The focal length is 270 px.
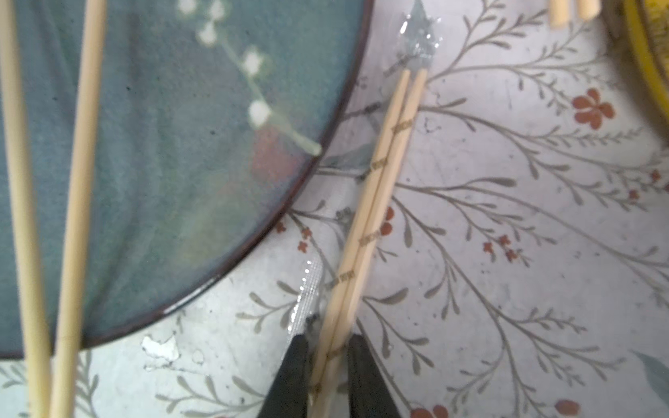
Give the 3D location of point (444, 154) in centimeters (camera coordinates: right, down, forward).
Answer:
(4.0, -1.9, 10.0)

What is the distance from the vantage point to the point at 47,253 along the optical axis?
84mm

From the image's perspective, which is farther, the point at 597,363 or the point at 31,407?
the point at 597,363

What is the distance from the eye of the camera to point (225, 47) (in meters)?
0.089

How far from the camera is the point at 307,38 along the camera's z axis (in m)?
0.080

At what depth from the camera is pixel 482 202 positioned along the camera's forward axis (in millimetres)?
100

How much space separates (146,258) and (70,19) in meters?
0.085

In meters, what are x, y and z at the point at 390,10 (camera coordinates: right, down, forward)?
(0.021, -0.070, 0.099)

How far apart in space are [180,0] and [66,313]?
98 mm

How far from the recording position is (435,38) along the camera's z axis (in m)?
0.100

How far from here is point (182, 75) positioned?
9.0cm

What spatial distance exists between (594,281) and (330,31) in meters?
0.121

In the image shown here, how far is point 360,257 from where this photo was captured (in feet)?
0.316

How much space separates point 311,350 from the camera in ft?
0.328

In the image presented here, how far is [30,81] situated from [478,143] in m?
0.161

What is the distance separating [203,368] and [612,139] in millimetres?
169

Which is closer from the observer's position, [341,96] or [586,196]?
[341,96]

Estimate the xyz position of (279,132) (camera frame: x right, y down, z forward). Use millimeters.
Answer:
(-16, -21, 79)

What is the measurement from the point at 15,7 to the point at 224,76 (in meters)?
0.080

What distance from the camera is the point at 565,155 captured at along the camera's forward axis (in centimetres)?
10.0

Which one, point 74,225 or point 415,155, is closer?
point 74,225
